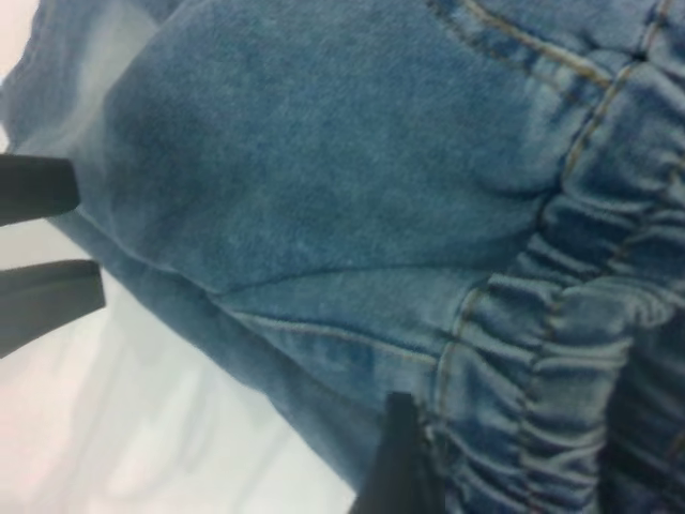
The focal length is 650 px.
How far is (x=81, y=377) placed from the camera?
1.274 ft

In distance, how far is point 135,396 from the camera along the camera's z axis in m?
0.342

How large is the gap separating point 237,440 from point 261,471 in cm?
2.0

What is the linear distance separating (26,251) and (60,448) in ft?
0.467

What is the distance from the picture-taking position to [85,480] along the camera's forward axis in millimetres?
378

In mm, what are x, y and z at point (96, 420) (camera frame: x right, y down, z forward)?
(-136, 89, 372)

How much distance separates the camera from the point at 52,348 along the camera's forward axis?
0.420 metres

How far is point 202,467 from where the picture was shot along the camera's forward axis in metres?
0.295

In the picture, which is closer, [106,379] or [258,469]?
[258,469]

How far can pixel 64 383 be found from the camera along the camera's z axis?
0.405 metres

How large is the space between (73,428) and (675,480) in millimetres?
341

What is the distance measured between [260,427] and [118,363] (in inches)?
4.99

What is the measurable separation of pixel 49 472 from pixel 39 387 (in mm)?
56

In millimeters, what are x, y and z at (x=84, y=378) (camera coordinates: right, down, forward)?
(-148, 68, 386)

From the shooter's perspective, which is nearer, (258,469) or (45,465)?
(258,469)

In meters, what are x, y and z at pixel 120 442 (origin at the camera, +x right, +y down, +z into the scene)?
(-0.115, 0.096, 0.351)

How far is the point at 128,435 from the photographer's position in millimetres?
345

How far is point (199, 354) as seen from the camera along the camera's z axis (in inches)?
11.82

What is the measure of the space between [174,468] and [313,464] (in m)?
0.099

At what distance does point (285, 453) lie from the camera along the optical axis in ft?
0.835

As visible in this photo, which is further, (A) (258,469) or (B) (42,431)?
(B) (42,431)
